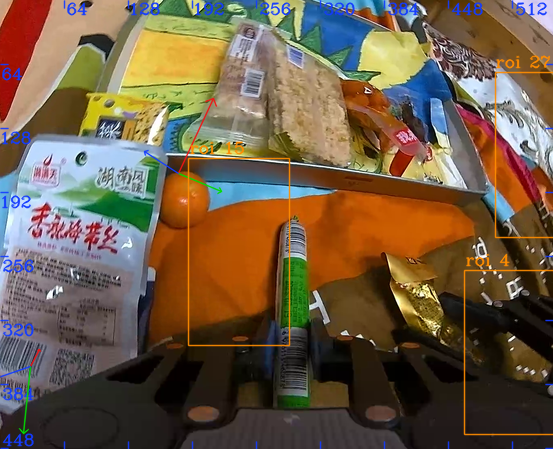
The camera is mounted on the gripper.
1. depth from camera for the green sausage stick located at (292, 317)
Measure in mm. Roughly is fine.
approximately 145 mm
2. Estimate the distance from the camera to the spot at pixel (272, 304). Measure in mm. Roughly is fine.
approximately 167 mm
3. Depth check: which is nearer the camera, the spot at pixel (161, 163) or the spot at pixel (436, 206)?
the spot at pixel (161, 163)
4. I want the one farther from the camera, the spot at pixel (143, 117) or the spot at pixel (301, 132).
the spot at pixel (301, 132)
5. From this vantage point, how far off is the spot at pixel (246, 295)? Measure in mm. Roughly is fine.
approximately 165 mm
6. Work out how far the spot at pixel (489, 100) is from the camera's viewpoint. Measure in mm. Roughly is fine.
approximately 345 mm
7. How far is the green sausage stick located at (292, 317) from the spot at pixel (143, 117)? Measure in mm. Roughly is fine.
approximately 129 mm
